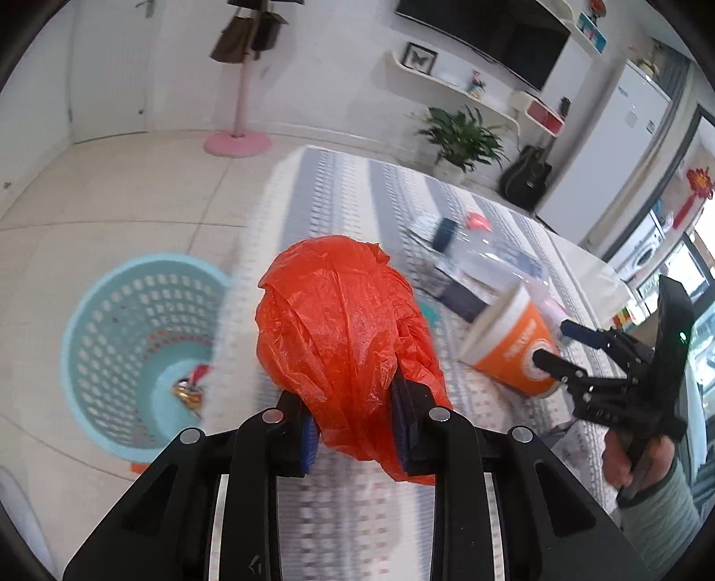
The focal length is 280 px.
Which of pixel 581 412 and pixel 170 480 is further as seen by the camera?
pixel 581 412

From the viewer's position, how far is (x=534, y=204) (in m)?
1.80

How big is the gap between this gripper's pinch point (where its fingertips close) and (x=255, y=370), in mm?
101

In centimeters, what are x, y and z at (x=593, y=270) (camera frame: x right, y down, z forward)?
(73.9, -7.9, 62.4)

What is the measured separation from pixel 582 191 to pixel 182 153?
8.407 ft

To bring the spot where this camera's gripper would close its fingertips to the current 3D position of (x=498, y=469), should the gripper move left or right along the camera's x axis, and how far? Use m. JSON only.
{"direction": "right", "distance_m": 0.041}

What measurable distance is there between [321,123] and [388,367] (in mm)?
1674

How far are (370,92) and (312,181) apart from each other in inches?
52.61

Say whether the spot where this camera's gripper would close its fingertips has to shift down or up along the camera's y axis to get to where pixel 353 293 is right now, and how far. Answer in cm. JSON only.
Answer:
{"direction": "up", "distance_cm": 3.5}

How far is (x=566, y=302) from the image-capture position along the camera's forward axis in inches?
16.13

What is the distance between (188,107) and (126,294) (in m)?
1.54

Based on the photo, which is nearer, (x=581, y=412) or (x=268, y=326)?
(x=268, y=326)

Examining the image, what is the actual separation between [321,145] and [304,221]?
136.1 cm

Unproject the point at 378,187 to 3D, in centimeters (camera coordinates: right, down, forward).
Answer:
(3.3, -17.3, 42.0)

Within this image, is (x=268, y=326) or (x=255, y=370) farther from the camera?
(x=255, y=370)

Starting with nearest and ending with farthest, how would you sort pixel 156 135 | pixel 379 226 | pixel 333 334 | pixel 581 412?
pixel 333 334
pixel 581 412
pixel 379 226
pixel 156 135

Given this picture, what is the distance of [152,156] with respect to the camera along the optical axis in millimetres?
975

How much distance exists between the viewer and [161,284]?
32.0 centimetres

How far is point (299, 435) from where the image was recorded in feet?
0.24

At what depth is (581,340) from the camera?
216 millimetres

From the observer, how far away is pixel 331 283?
0.10 meters

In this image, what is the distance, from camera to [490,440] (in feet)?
0.22

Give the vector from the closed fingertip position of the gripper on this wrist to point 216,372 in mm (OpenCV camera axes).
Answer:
(-115, 29, 68)

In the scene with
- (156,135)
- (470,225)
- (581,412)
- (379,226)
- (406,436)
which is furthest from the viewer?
(156,135)

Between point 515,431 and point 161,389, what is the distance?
1.777 ft

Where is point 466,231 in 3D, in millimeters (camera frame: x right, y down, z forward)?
(119, -70, 279)

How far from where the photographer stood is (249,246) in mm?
286
